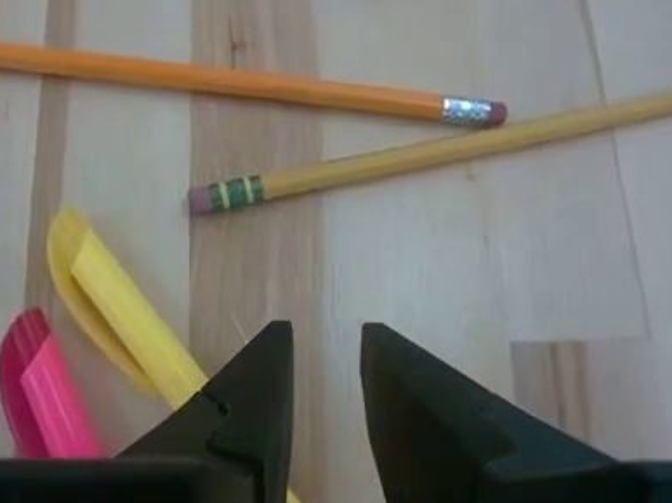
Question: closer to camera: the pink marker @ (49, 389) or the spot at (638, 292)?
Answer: pink marker @ (49, 389)

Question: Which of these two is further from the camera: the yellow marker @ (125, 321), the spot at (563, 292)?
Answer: spot at (563, 292)

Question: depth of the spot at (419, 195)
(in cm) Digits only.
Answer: 17.0

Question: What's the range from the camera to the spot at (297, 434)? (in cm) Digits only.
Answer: 14.7

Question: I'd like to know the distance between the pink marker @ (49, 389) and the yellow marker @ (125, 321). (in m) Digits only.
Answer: 0.024

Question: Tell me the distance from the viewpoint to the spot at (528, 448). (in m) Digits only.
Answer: 0.063

